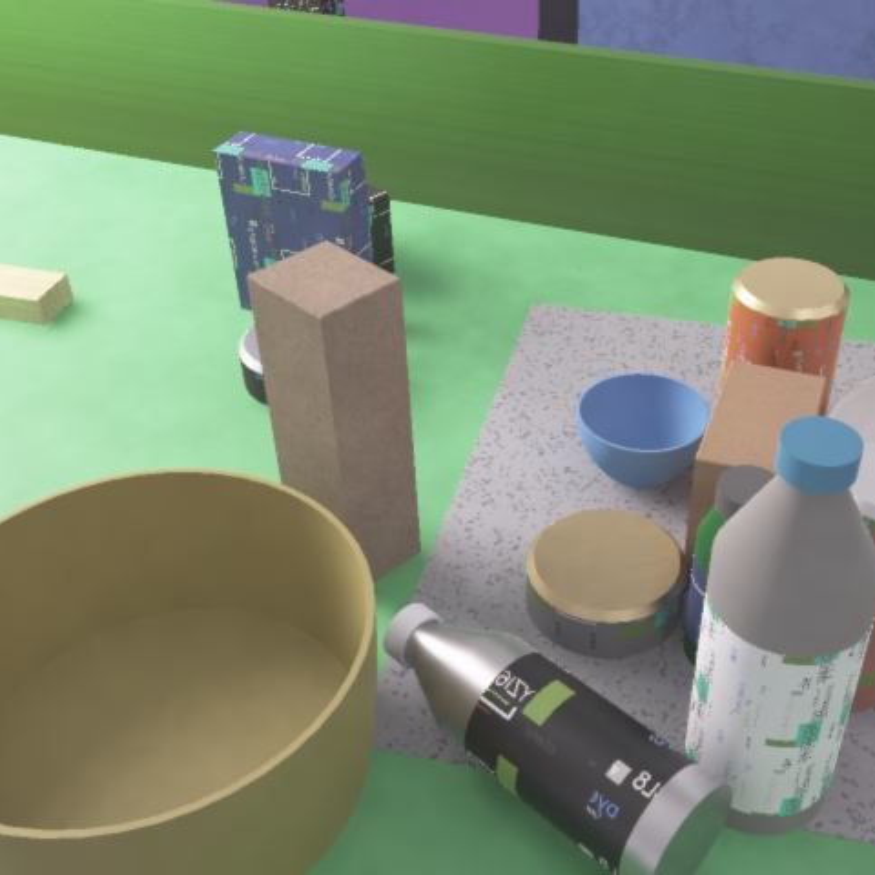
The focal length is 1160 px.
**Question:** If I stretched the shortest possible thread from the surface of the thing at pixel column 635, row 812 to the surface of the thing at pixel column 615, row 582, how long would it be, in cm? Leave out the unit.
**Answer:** 3

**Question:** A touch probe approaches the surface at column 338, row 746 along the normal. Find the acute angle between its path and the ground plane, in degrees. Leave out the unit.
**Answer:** 4

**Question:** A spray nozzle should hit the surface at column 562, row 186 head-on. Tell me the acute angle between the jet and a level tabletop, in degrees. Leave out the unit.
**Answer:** 0

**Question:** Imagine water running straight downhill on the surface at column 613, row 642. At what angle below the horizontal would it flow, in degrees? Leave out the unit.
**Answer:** 90

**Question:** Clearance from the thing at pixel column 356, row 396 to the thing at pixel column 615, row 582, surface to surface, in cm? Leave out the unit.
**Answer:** 7

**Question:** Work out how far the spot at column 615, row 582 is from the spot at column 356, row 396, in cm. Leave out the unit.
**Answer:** 16

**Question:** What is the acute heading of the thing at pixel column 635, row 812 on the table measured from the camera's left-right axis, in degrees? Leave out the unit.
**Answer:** 46

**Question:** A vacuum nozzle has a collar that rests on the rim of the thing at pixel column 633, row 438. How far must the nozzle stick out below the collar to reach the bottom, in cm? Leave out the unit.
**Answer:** 4

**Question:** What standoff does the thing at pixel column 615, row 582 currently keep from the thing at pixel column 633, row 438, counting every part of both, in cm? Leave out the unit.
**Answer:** 4

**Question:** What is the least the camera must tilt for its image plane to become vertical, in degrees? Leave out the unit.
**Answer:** 38

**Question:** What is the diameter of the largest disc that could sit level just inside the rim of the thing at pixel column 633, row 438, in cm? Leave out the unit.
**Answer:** 8

